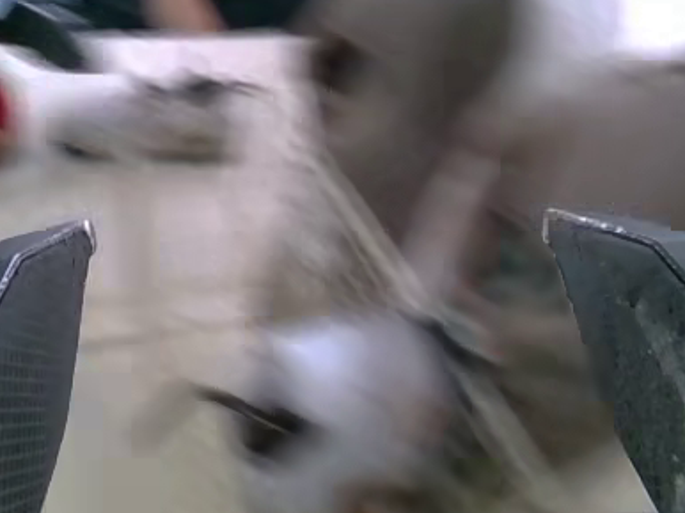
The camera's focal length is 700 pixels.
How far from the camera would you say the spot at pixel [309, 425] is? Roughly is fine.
22cm
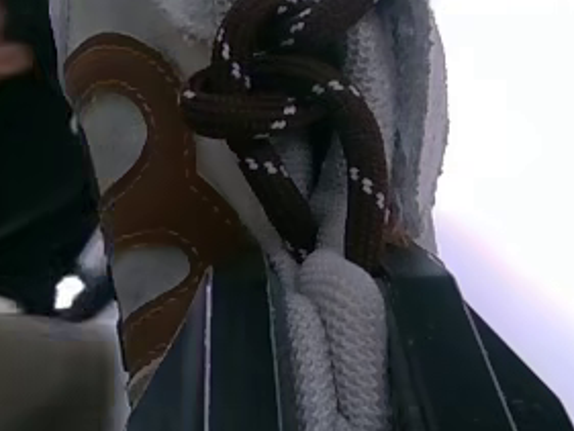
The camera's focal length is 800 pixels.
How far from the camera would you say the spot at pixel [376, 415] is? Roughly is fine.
7cm
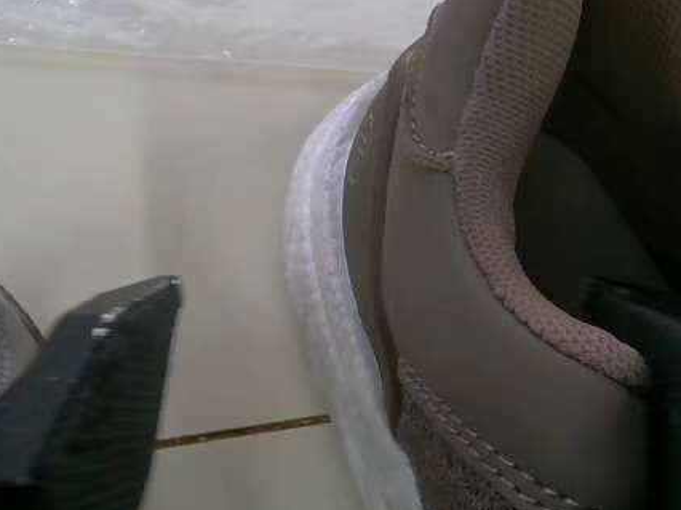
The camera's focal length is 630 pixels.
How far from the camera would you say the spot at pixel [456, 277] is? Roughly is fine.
8cm
